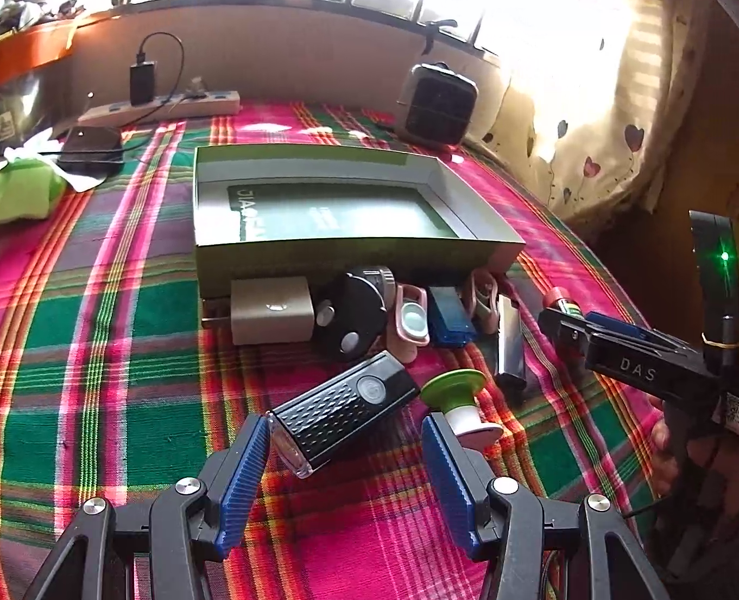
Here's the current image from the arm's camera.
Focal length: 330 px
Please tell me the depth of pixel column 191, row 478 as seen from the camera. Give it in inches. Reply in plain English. Somewhere near 2.7 in.
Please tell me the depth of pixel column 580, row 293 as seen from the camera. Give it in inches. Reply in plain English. Somewhere near 12.1 in.
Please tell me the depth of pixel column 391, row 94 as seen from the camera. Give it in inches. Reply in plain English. Somewhere near 23.8 in.
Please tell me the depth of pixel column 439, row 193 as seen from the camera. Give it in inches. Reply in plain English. Somewhere near 13.6 in.
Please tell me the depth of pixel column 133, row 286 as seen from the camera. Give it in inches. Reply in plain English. Somewhere near 6.4 in.
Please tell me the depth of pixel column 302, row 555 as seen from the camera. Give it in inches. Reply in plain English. Somewhere near 3.8 in.
